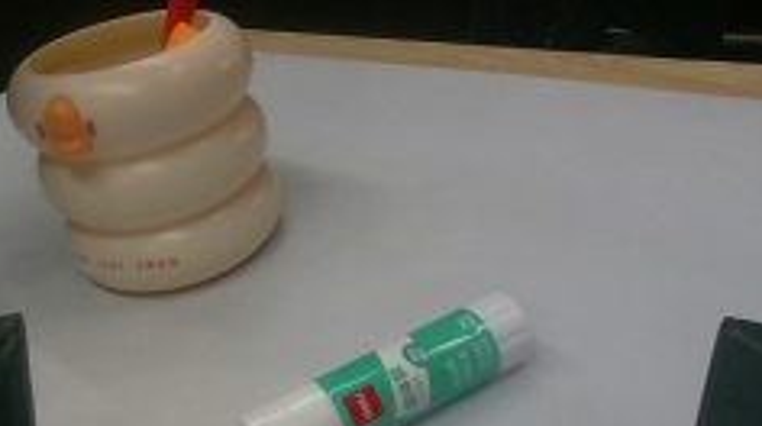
Question: Can you tell me if the cream ringed pen holder @ (137, 114) is too wide for a gripper that opens to 0.04 meters? True or false?
Answer: True

Question: Which way does the cream ringed pen holder @ (137, 114) need to move, left or right, to be horizontally centred in the photo?
Answer: Right

